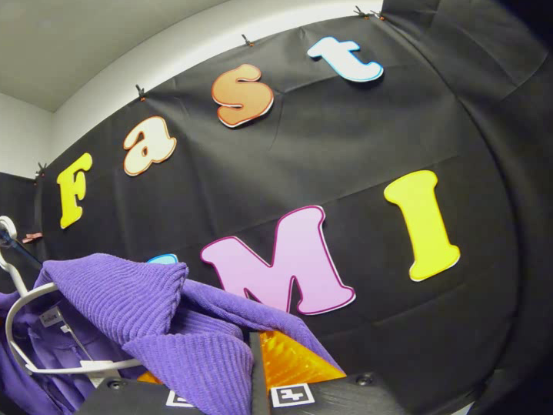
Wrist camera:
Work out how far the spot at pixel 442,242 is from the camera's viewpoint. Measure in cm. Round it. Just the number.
50
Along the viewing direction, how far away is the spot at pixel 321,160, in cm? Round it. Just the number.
59
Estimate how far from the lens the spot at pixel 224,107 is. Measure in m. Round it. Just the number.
0.67
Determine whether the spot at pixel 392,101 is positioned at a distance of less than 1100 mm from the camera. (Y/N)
Y
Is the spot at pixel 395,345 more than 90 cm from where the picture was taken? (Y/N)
N
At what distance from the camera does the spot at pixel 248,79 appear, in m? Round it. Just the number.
0.68
